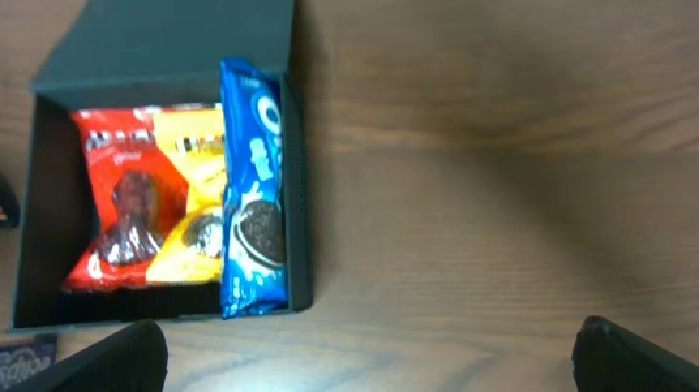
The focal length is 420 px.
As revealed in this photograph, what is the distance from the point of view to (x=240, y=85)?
0.311 meters

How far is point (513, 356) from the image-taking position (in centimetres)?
34.6

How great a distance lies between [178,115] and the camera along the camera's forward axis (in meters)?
0.353

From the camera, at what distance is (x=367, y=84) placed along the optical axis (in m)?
0.406

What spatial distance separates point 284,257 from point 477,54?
272mm

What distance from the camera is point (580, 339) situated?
9.0cm

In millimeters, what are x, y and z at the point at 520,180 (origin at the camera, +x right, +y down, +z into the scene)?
(156, -14, 377)

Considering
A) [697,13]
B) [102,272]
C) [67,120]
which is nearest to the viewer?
[102,272]

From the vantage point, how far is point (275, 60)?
33.1 cm

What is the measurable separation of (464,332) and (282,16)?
31.5cm

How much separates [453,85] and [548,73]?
93mm

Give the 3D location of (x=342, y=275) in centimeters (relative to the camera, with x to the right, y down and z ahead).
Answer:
(-0.6, 6.9, 36.8)

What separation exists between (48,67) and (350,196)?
264 millimetres

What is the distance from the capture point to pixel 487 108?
0.394 m

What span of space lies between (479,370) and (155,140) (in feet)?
1.069

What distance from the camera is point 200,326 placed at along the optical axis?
0.365 metres

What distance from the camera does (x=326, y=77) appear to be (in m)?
0.410

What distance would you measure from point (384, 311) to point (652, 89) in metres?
0.330

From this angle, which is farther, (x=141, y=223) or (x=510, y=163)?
(x=510, y=163)

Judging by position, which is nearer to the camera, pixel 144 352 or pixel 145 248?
pixel 144 352

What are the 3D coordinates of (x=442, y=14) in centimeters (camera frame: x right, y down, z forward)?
(9.3, -18.1, 41.8)

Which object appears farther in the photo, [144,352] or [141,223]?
[141,223]

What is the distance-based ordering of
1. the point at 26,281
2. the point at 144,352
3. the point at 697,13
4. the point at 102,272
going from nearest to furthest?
1. the point at 144,352
2. the point at 26,281
3. the point at 102,272
4. the point at 697,13
